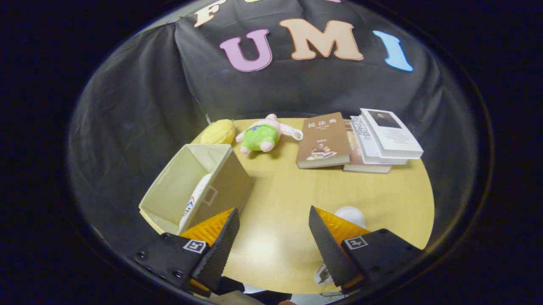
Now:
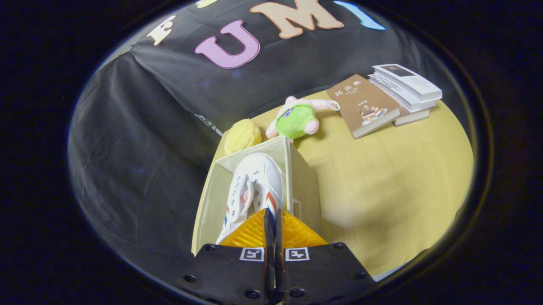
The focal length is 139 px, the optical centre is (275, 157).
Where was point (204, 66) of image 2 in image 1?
[220, 61]
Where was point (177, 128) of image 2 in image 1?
[175, 106]
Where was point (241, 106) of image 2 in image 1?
[234, 106]
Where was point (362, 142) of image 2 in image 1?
[303, 173]
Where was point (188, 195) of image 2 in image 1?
[158, 165]
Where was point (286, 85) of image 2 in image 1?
[279, 102]
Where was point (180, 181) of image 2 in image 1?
[157, 152]
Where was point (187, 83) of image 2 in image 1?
[201, 70]
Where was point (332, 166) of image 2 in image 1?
[266, 182]
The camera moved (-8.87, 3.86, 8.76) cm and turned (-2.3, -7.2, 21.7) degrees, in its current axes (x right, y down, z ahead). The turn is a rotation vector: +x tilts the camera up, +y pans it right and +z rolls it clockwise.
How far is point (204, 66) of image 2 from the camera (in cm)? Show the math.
Match in image 1: (220, 61)
Lens distortion: too large to triangulate
Estimated depth ≈ 51.3 cm
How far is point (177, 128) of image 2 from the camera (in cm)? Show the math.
Match in image 1: (175, 106)
Lens distortion: too large to triangulate
Estimated depth ≈ 64.1 cm
